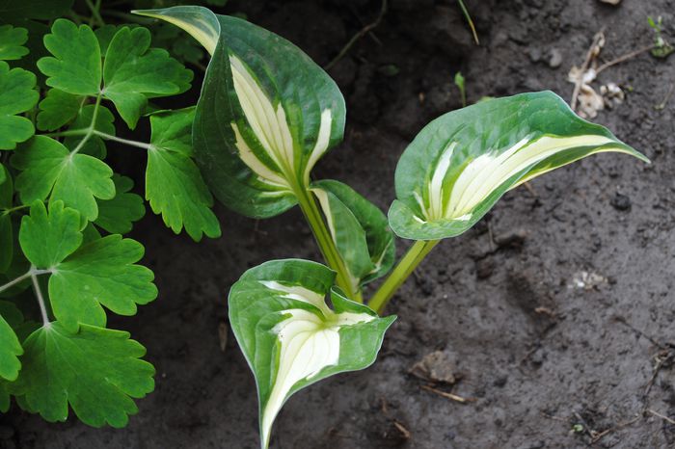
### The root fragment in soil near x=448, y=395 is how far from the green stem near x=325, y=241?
about 0.099 m

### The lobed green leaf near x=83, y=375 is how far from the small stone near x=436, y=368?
about 0.174 m

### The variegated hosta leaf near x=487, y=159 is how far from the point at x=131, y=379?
about 0.178 m

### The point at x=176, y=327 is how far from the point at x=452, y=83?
about 0.192 m

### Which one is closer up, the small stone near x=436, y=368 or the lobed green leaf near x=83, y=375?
the lobed green leaf

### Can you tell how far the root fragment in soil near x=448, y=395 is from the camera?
about 0.522 m

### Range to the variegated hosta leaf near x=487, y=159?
about 0.465 m

